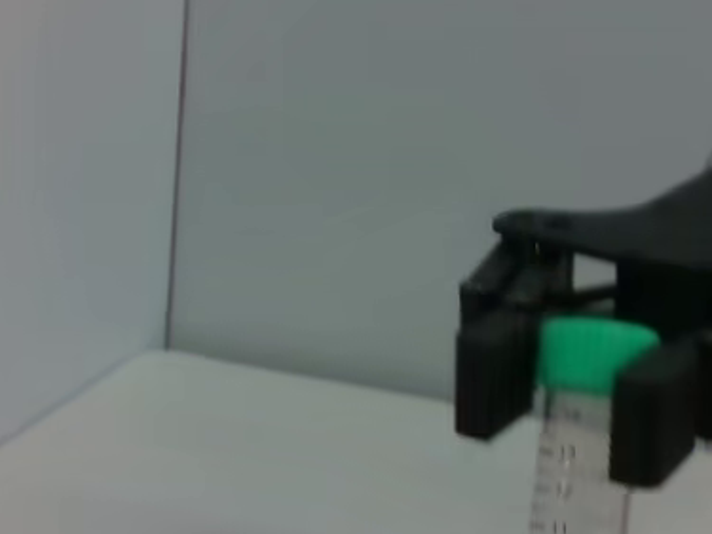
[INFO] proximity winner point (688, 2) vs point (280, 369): point (688, 2)
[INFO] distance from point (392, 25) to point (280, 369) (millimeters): 249
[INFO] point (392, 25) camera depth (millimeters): 733
